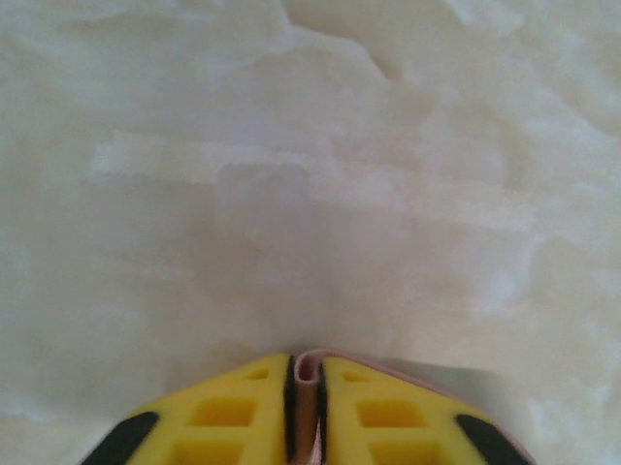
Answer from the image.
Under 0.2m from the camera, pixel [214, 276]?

yes

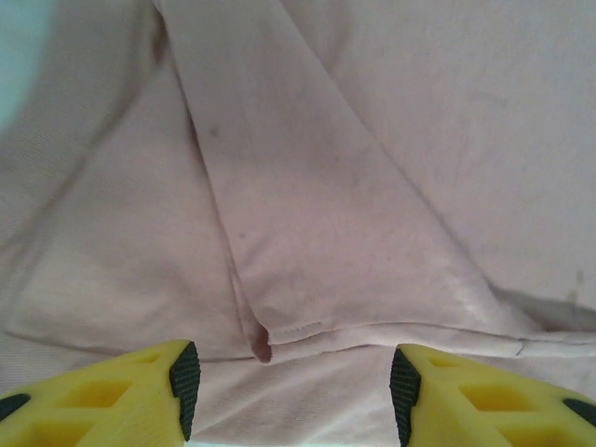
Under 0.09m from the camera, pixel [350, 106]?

no

